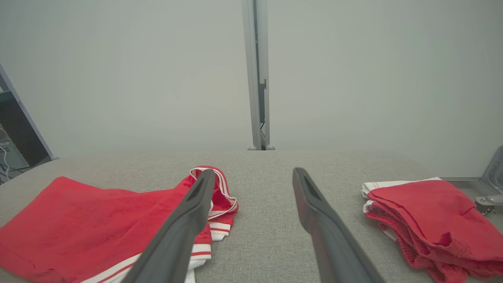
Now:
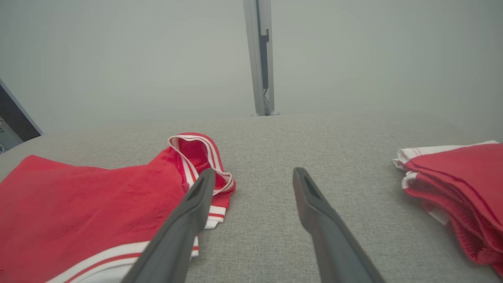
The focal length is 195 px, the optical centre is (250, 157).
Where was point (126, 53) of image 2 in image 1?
[143, 91]
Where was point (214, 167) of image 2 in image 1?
[223, 192]
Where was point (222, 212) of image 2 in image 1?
[228, 228]
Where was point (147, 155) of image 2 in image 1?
[164, 181]
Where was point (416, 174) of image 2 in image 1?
[372, 202]
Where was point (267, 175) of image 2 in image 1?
[262, 200]
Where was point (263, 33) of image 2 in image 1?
[261, 82]
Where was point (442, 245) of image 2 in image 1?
[391, 255]
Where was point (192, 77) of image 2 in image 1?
[199, 113]
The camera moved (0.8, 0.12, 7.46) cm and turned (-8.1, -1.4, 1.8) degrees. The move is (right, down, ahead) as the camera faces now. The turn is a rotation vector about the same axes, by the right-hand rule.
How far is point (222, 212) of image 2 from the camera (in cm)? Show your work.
Match in image 1: (228, 228)
Lens distortion: small
Without the rotation = (228, 228) rotated by (8.1, 1.4, -1.8) degrees = (235, 199)
Parallax in x = 235 - 222 = 13 px
Pixels from centre = 235 - 250 = -15 px
Depth = (focal length × move right - pixels from centre × move ahead) / parallax = (195 × 0.8 - (-15) × 7.46) / 13 = (156 - (-111.9)) / 13 = 267.9 / 13 = 20.6 cm
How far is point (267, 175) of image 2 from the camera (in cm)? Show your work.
Match in image 1: (262, 200)
Lens distortion: small
Without the rotation = (262, 200) rotated by (8.1, 1.4, -1.8) degrees = (267, 171)
Parallax in y = 171 - 175 = -4 px, too small to triangulate
Estimated depth ≈ 25.6 cm
